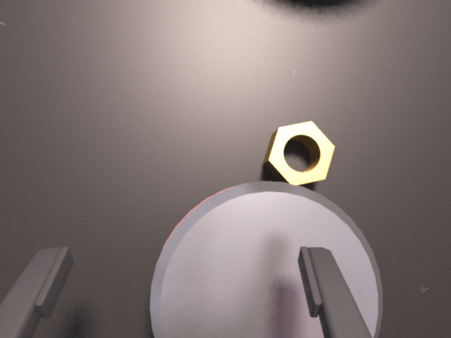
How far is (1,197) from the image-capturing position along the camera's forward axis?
15.0 centimetres

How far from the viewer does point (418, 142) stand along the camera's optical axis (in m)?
0.170

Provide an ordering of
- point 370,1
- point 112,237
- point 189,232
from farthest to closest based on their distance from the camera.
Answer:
1. point 370,1
2. point 112,237
3. point 189,232

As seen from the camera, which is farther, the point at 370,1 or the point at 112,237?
the point at 370,1

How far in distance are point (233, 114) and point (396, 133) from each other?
0.080 m

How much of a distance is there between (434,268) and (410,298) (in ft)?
0.061

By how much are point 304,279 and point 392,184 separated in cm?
9.4

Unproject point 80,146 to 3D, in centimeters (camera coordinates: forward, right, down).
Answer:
(15.5, -6.4, -1.0)

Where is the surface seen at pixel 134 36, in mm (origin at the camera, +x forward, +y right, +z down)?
(162, -42, -62)

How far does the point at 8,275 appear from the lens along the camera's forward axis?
0.483 feet

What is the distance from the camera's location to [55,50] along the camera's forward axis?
158mm

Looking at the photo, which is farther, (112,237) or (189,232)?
(112,237)

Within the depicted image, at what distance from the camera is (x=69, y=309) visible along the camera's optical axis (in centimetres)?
14.8

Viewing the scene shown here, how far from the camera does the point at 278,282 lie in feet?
0.401

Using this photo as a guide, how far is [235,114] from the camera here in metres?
0.163

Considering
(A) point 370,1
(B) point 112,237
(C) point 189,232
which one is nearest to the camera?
(C) point 189,232

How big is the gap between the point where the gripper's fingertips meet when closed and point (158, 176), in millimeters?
62

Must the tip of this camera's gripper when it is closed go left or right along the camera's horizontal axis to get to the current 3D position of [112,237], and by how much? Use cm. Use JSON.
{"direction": "left", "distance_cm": 3.8}

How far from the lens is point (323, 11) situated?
0.172 meters

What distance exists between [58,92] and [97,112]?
0.020 meters

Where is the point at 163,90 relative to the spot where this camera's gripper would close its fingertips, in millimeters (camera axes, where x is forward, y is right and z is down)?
(59, -17, -61)

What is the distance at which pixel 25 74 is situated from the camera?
6.14 inches

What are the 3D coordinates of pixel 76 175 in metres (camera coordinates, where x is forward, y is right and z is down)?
(0.154, -0.065, 0.003)

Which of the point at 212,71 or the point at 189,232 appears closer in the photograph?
the point at 189,232

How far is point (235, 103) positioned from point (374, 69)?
72 millimetres

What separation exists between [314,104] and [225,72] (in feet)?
0.148
